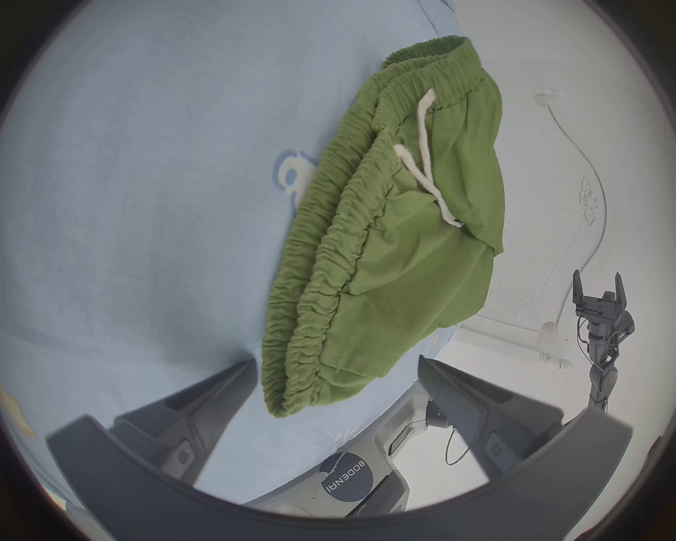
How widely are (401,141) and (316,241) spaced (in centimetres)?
9.1

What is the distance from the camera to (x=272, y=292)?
0.081 m

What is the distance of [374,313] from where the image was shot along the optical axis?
0.394ft

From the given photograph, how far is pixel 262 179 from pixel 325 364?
10.1 cm

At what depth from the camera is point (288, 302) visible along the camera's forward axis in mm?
82

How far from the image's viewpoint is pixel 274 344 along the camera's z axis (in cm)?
7.9

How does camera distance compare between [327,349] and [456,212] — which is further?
[456,212]

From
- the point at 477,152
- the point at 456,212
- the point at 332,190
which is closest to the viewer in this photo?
the point at 332,190

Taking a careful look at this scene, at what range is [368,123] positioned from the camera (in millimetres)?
82

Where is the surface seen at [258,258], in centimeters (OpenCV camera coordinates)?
(-3.5, -0.5, 7.6)

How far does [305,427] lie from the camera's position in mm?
118

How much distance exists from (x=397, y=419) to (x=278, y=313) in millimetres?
401

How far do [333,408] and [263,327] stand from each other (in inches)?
4.59

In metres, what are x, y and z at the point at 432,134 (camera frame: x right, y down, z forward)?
(0.066, -0.095, 0.101)

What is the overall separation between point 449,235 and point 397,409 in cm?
36.4

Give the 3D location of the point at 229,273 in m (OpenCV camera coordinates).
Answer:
(-0.044, 0.001, 0.067)

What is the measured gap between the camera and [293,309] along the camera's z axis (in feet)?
0.272

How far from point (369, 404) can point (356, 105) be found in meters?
0.287

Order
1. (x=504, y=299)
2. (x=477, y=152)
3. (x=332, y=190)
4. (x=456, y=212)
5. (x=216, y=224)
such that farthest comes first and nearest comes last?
(x=504, y=299) → (x=456, y=212) → (x=477, y=152) → (x=332, y=190) → (x=216, y=224)

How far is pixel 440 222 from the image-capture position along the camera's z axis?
20.0 centimetres

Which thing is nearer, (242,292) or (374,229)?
(242,292)

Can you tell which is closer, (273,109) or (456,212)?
(273,109)

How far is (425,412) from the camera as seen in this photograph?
348 millimetres
